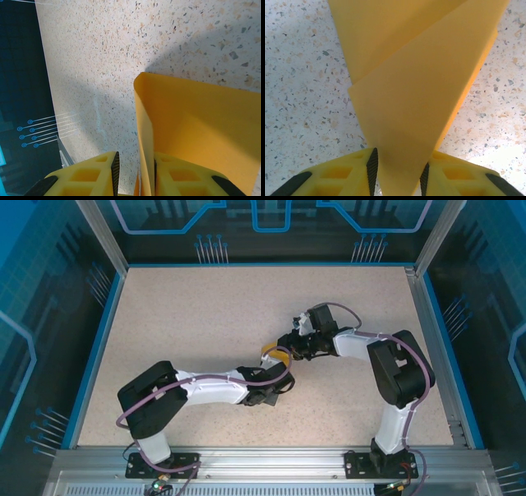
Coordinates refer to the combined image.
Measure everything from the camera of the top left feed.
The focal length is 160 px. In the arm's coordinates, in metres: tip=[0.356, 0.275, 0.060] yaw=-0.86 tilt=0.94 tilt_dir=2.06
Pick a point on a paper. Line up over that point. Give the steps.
Paper: pixel (196, 130)
Spot straight below the gripper: (185, 133)
Error right in the picture ≈ 0.008 m
Error up in the picture ≈ 0.006 m
Picture right, in the arm's axes = (cos(yaw), sin(yaw)) = (cos(-0.86), sin(-0.86)) = (0.652, -0.758)
Picture up, in the arm's axes = (-sin(yaw), cos(yaw)) = (0.758, 0.652)
Move = error right × picture right + error up × picture up = 0.008 × (0.652, -0.758) + 0.006 × (0.758, 0.652) = (0.010, -0.002) m
Target = tip + move = (0.356, 0.275) + (0.010, -0.002) = (0.366, 0.273) m
Distance to move = √(0.010² + (-0.002)²) = 0.010 m
Lined up already (within 0.02 m)? 0.010 < 0.02, so yes
